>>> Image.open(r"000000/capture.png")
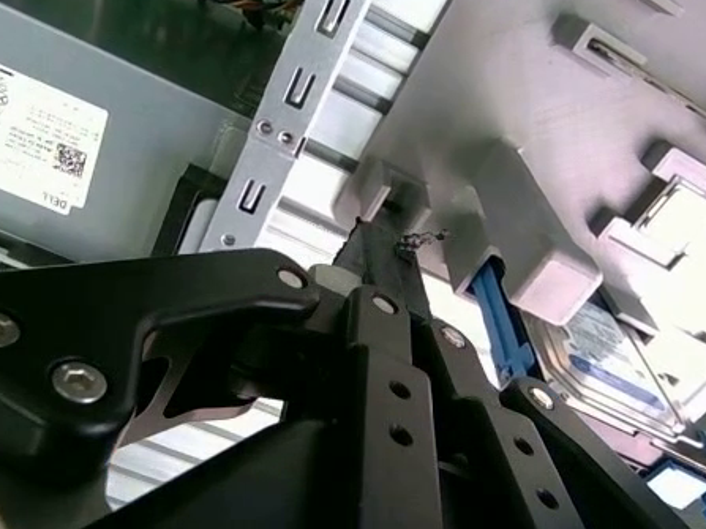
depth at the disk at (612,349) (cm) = 33.0
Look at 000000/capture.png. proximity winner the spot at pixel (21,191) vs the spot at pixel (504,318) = spot at pixel (21,191)
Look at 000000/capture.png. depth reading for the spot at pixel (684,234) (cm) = 37.3
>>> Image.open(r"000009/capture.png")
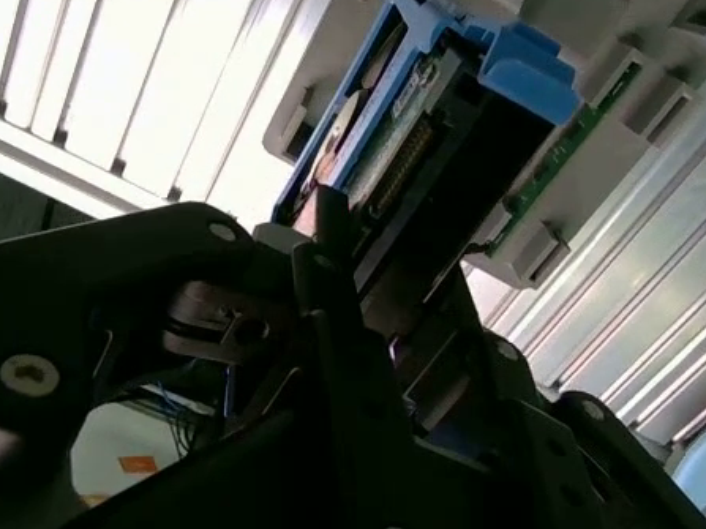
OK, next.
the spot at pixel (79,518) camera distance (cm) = 6.0
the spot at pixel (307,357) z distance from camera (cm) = 9.3
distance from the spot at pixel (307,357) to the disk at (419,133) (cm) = 6.8
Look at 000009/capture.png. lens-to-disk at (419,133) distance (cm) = 14.1
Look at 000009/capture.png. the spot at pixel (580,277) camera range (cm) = 43.7
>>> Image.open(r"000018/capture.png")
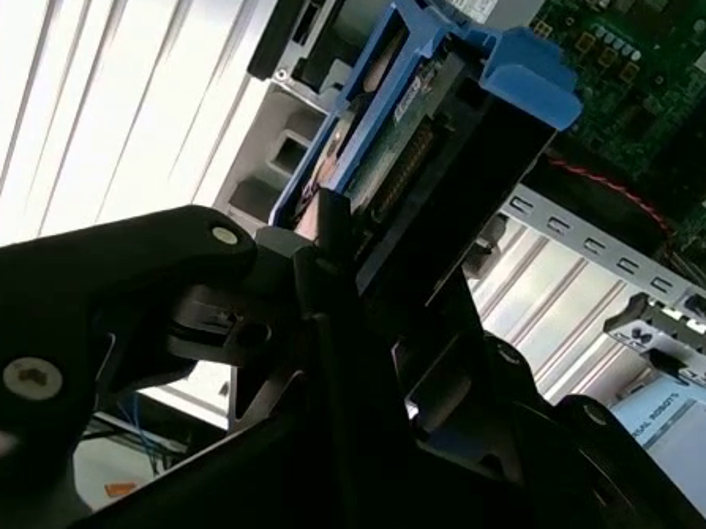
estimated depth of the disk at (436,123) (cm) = 12.9
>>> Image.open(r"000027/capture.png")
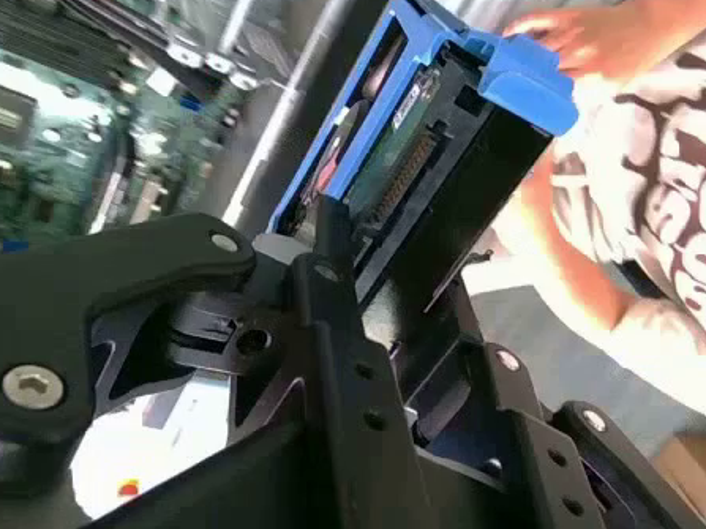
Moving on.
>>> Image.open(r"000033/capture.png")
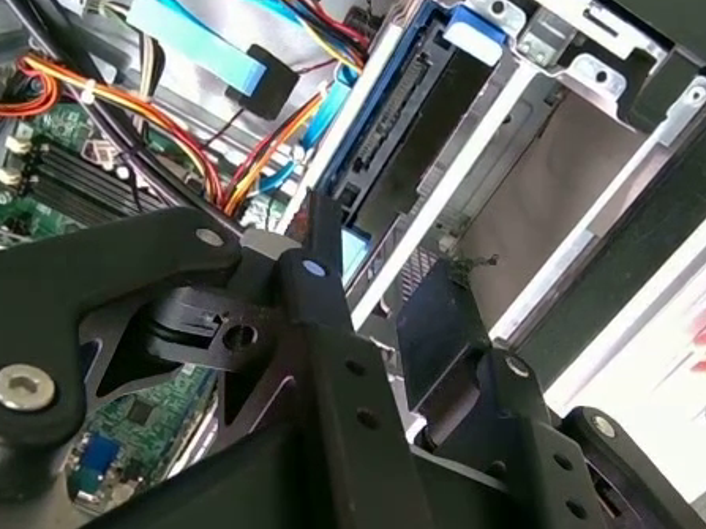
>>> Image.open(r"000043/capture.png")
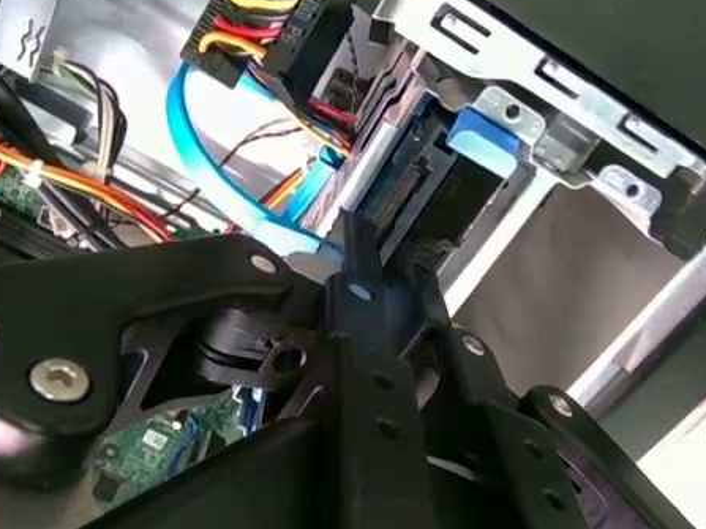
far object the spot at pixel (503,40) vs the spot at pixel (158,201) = spot at pixel (158,201)
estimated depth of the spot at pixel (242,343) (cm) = 10.8
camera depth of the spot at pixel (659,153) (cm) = 14.0
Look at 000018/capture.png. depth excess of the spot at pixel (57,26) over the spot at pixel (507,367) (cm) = 31.7
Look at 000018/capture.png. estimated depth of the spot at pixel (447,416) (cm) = 12.1
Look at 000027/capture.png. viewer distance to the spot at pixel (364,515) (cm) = 6.6
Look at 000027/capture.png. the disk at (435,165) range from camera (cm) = 13.2
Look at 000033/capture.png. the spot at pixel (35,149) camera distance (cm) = 33.5
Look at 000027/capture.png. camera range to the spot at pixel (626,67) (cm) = 46.5
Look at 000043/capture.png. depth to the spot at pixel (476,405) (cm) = 10.3
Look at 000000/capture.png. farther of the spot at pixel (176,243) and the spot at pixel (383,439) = spot at pixel (176,243)
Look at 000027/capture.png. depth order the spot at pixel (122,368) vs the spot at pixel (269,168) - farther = spot at pixel (269,168)
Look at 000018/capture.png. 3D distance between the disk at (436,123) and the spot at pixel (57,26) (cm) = 40.4
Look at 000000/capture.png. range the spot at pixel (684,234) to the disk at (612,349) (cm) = 9.6
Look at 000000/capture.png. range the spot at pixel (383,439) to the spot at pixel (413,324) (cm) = 5.2
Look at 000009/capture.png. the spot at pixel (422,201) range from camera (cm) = 13.5
